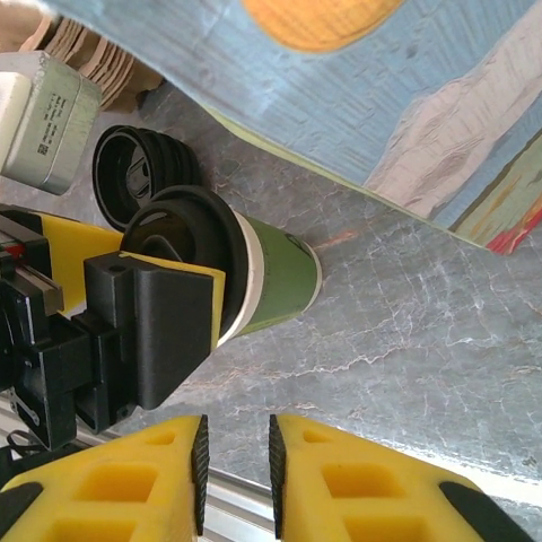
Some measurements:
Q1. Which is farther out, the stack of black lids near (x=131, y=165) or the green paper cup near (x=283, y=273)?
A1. the stack of black lids

